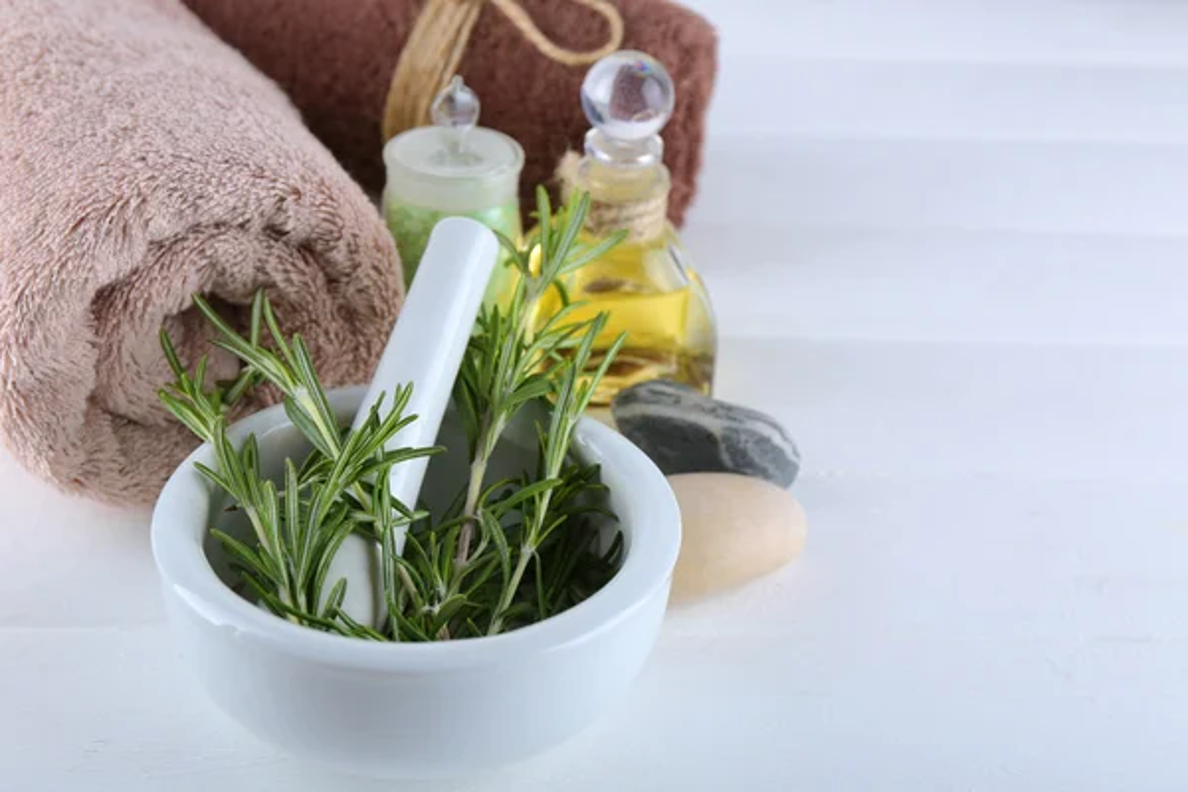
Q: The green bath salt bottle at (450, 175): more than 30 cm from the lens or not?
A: Yes
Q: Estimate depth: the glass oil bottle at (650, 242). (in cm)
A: 66.5 cm
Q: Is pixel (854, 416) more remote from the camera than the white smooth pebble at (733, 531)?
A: Yes
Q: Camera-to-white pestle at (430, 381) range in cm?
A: 55.0 cm
